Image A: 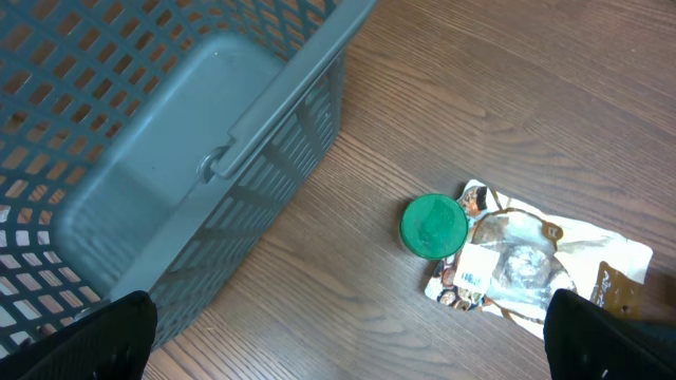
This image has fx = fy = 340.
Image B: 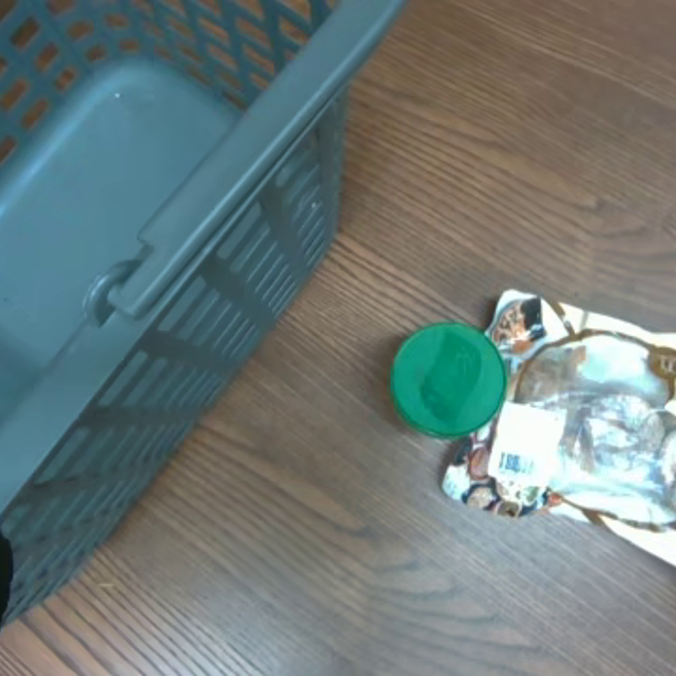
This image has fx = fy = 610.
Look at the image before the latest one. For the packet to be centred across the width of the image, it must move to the left.
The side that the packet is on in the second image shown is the right.
